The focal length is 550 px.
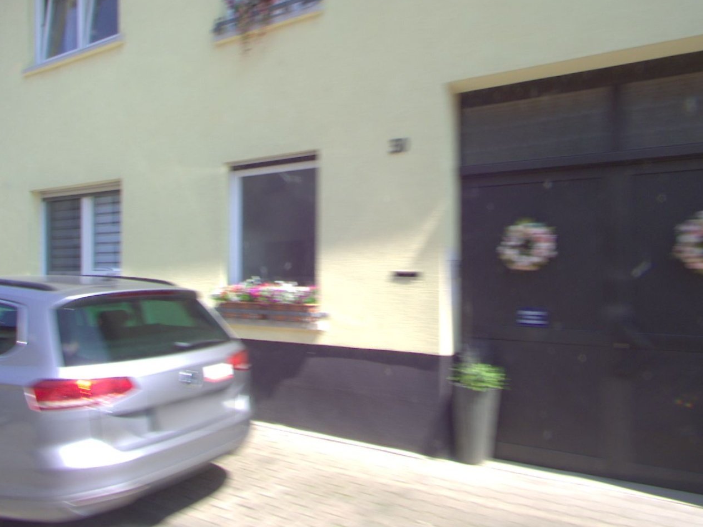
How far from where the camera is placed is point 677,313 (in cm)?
389

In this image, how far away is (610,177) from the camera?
4.07m

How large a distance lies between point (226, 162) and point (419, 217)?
7.58ft

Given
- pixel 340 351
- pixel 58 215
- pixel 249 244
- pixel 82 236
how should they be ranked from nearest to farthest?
pixel 340 351, pixel 249 244, pixel 82 236, pixel 58 215

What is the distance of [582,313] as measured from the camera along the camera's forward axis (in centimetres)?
419

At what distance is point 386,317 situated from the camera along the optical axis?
4777mm

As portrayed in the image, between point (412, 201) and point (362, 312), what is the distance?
1045mm

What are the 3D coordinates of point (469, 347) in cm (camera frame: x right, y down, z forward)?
(98, 67, 455)

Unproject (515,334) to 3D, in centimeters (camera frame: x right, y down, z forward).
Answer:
(132, 54, 439)

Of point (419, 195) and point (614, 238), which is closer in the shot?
point (614, 238)

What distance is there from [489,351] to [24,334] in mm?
3276

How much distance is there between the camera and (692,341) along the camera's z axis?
12.5 ft

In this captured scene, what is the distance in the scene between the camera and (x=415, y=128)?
15.2 ft

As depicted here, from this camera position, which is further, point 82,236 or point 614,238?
point 82,236

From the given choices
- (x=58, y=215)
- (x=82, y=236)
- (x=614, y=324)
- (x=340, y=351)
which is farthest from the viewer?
(x=58, y=215)

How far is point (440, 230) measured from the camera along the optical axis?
177 inches

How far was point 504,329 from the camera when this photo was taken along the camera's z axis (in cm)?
444

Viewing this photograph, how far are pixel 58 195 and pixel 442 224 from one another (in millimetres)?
5722

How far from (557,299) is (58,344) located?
3.46 m

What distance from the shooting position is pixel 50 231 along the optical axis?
7727mm

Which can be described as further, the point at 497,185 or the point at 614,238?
the point at 497,185

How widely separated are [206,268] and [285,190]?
170cm

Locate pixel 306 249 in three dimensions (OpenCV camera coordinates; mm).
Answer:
(-611, -179, 7476)
